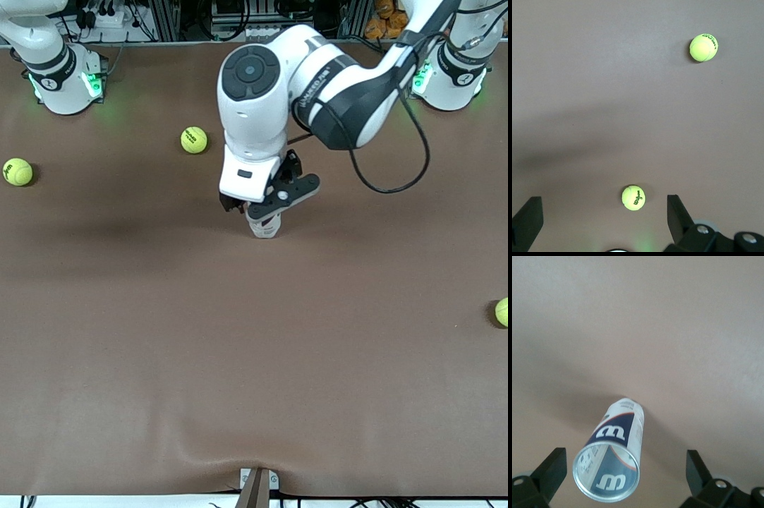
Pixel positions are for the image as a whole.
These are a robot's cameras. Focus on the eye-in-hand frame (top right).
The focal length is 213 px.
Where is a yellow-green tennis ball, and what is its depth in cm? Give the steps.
Pixel: (633, 198)
Opposite edges: (633, 185), (633, 210)
Apparent span = 210 − 185 = 25 px
Actual span ≈ 6.9 cm
Depth = focal length × actual span / apparent span = 213 × 6.9 / 25 = 58.8 cm
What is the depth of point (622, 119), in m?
0.600
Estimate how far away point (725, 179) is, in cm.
65.0
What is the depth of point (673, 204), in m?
0.138
